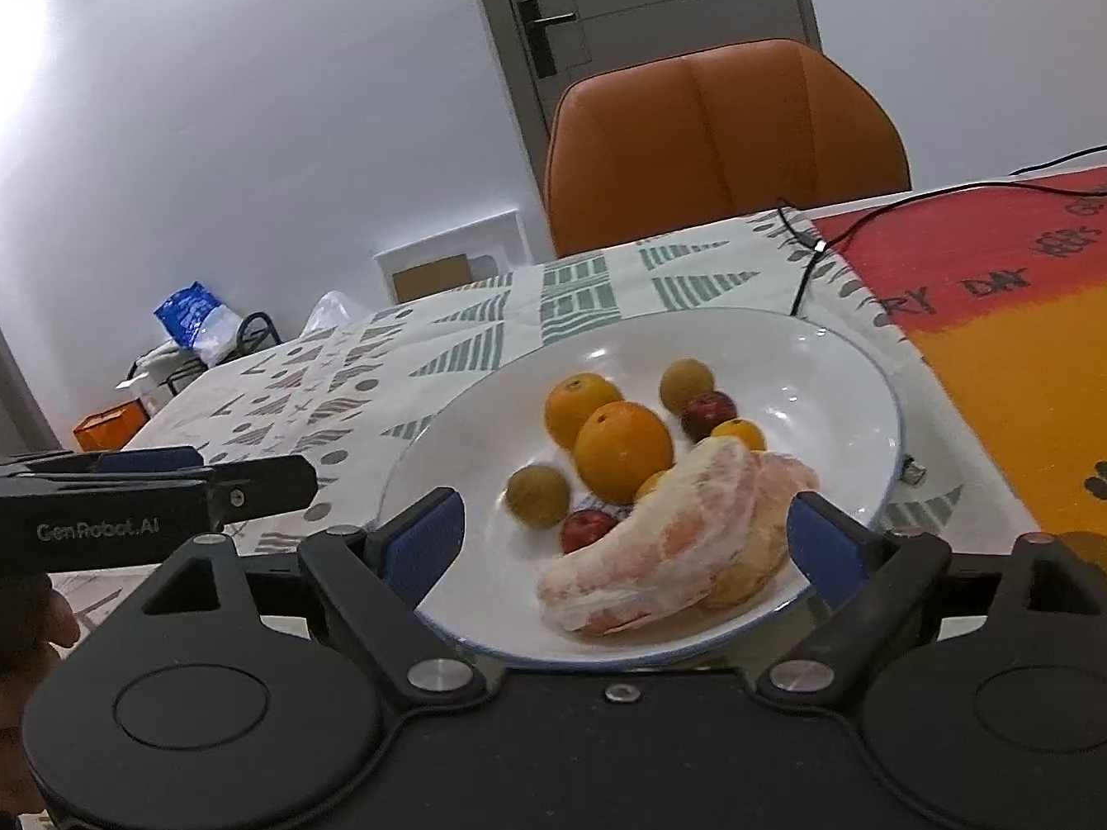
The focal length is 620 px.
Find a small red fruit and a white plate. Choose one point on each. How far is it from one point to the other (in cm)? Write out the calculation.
Small red fruit: pixel (708, 410), depth ~ 25.6 cm
White plate: pixel (818, 399), depth ~ 24.3 cm
Difference across the image ~ 4.4 cm
Depth difference = 25.6 - 24.3 = 1.3 cm
Total distance = sqrt(difference across the image**2 + depth difference**2) = sqrt(4.4**2 + 1.3**2) = 4.6 cm
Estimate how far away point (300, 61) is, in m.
1.46
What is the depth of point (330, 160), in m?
1.60
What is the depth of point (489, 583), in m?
0.21
